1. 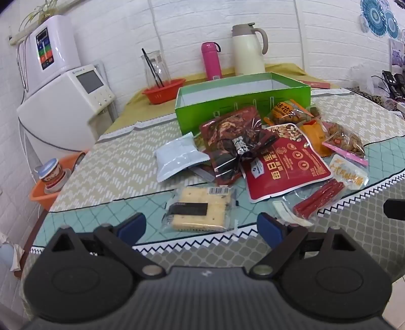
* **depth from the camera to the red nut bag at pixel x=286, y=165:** 222 millimetres
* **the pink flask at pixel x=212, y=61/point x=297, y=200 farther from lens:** the pink flask at pixel x=212, y=61
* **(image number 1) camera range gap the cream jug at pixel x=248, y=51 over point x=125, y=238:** 531 millimetres
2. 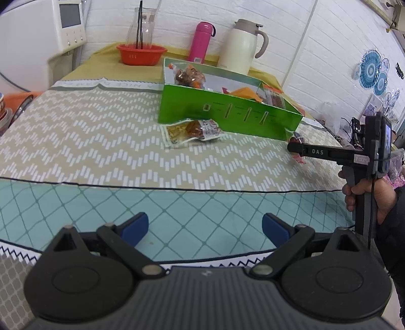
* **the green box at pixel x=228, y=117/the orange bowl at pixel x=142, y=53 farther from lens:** the orange bowl
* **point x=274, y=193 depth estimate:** 249 millimetres
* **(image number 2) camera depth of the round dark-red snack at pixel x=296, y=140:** 308 millimetres
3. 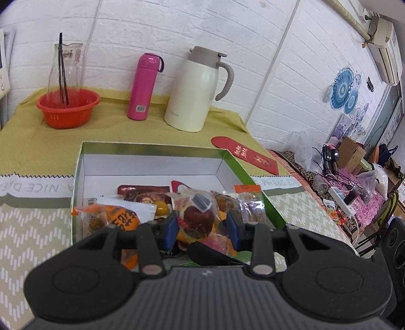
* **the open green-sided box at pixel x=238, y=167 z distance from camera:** 356 millimetres
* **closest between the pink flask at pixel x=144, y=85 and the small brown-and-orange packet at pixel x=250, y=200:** the small brown-and-orange packet
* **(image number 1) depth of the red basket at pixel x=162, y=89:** 623 millimetres
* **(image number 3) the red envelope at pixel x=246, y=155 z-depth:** 568 millimetres
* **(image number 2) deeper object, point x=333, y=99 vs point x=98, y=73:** point x=333, y=99
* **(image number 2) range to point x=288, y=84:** 853 millimetres
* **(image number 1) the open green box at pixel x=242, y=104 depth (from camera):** 332 millimetres
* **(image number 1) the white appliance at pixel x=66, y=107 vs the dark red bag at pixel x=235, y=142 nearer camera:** the dark red bag
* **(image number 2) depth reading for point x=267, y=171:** 281 millimetres
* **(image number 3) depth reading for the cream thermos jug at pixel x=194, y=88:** 505 millimetres
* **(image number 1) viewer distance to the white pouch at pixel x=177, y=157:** 268 millimetres
